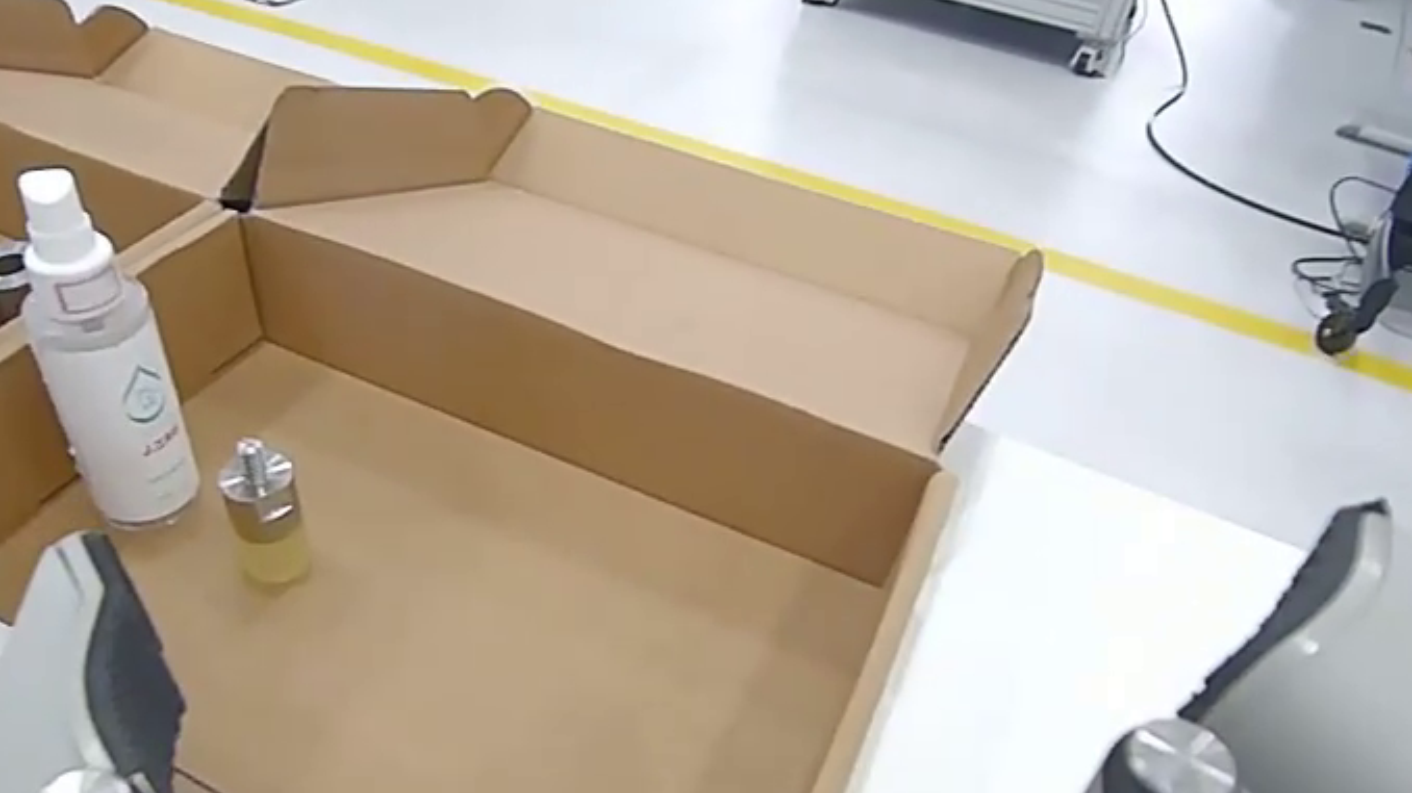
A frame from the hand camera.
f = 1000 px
> How wide is the small white bottle where the fingers would close on it?
Best guess: 4.1 cm.
> Tell me the distance between the camera and the small white bottle.
Looks like 32.2 cm.
